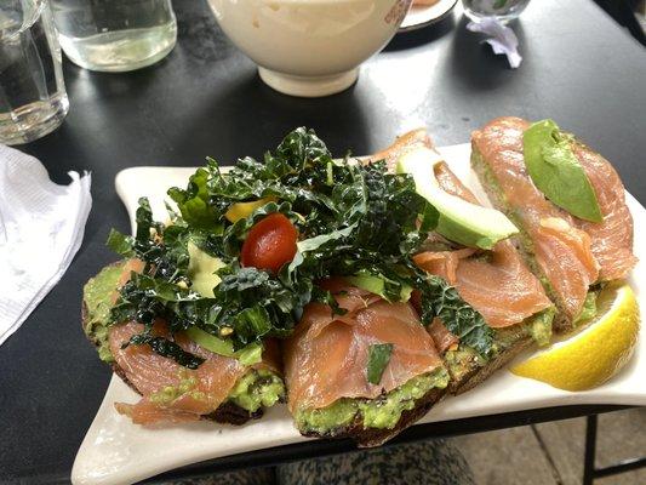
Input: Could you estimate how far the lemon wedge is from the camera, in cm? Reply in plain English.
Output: The range from the camera to the lemon wedge is 50.3 cm.
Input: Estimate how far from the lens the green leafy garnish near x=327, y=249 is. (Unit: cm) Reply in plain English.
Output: The green leafy garnish near x=327, y=249 lies at roughly 48.9 cm from the camera.
